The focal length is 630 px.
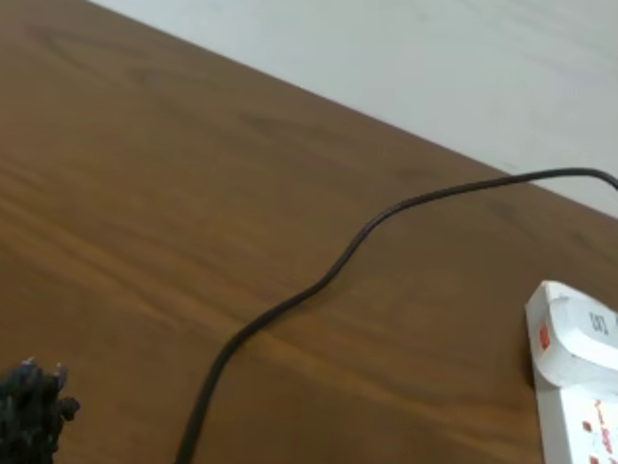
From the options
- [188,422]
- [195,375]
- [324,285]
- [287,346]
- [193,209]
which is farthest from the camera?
[193,209]

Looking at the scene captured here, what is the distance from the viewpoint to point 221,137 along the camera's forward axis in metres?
0.490

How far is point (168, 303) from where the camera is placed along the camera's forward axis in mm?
339

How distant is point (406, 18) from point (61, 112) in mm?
299

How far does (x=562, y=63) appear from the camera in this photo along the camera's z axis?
21.36 inches

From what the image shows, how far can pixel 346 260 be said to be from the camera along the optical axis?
40.9cm

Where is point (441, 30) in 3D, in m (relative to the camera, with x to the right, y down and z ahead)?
(0.119, -0.181, 0.550)

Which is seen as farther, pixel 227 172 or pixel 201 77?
pixel 201 77

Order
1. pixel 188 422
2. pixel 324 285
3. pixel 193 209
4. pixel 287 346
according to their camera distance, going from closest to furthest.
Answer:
pixel 188 422 < pixel 287 346 < pixel 324 285 < pixel 193 209

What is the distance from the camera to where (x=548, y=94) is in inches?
22.03

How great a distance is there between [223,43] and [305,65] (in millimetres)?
82

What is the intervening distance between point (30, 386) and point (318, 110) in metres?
0.508

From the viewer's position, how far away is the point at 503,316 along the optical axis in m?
0.410

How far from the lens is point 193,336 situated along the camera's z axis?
0.326 meters

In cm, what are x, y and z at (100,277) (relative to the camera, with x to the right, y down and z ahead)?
(-10.8, 2.3, 34.0)

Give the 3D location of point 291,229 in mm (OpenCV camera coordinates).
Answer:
(-11, -2, 421)

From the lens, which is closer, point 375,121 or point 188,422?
point 188,422

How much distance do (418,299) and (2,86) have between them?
328 millimetres

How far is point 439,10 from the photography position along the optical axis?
541 mm

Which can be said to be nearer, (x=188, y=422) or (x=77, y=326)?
(x=188, y=422)

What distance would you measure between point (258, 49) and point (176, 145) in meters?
0.181

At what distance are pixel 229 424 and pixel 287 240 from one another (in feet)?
0.474

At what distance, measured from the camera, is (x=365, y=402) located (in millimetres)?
322
